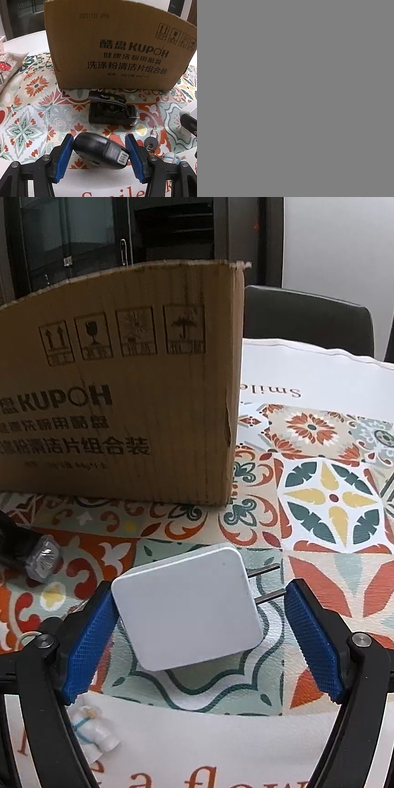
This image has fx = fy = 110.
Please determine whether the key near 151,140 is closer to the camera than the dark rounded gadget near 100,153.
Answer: No.
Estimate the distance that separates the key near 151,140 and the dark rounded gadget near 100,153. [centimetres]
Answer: 9.4 centimetres.
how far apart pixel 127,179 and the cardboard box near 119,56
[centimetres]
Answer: 16.2 centimetres.
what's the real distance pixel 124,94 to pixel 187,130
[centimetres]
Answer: 12.4 centimetres.
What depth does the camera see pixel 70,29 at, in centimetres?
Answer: 11.0 centimetres.
